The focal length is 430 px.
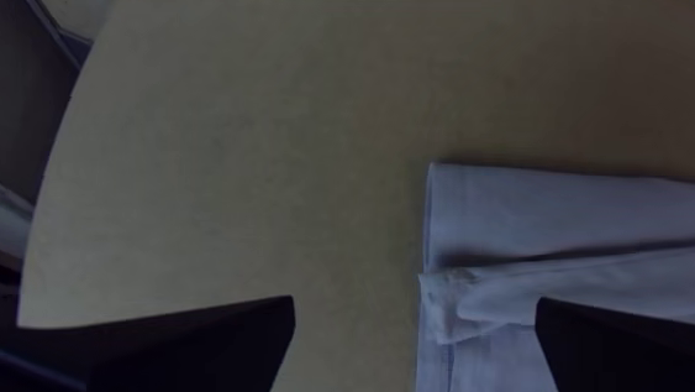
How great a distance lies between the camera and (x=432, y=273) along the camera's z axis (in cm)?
24.2

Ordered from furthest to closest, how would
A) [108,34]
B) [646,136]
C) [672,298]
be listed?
[108,34]
[646,136]
[672,298]

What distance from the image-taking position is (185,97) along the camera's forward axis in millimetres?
316

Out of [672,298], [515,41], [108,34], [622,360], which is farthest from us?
[108,34]

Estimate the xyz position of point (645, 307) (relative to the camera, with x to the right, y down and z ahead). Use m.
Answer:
(0.184, 0.072, 0.215)

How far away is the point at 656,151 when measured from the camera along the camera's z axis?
0.870 ft

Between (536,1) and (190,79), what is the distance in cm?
31.0

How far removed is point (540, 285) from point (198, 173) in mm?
234

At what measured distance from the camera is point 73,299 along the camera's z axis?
0.843ft

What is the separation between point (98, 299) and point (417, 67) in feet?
0.943

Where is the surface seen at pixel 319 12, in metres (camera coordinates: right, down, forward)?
(-0.028, -0.155, 0.341)

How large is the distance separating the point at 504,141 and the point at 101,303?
0.988ft

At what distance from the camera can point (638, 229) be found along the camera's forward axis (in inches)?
9.35

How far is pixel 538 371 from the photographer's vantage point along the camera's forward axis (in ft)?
0.692

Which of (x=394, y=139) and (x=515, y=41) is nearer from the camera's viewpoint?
(x=394, y=139)

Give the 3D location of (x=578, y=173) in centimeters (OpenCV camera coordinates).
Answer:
(15.8, -1.6, 26.3)

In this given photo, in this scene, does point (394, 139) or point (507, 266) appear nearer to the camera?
point (507, 266)

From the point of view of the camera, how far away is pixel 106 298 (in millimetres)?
255

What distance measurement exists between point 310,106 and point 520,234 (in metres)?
0.167

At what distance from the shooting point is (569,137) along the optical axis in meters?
0.275

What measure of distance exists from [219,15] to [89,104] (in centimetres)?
14.2

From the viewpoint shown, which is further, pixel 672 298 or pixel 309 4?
pixel 309 4

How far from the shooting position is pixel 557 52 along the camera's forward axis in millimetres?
308
